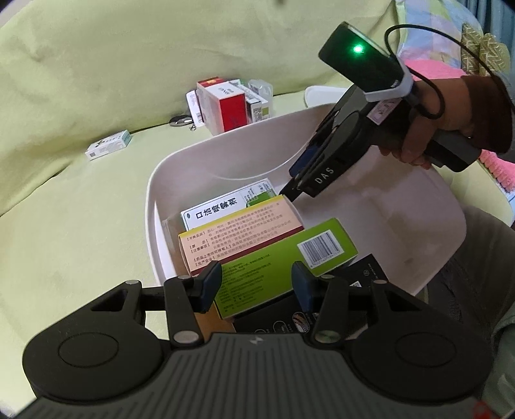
Input: If this photo were rotated 360 degrees, which side would the pale plastic bin at (399, 213) be on, right or left?
a. left
b. right
Output: b. right
Input: If the robot shifts sideways to the camera's left, does it go away from or toward the pale plastic bin at (399, 213)?
a. away from
b. toward
Output: a. away from
